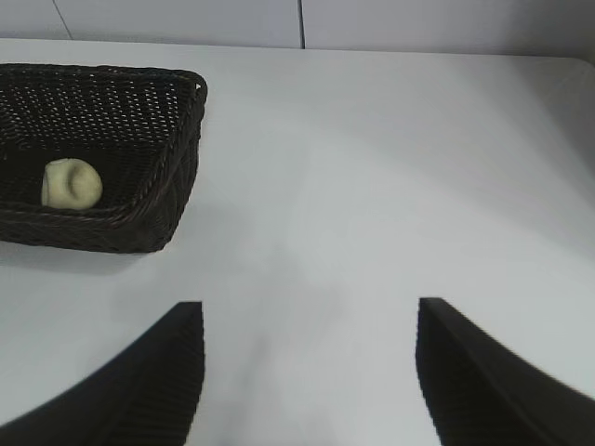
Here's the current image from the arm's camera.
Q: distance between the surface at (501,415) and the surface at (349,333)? 12 inches
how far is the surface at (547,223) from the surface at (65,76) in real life 19 inches
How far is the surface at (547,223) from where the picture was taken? 18 inches
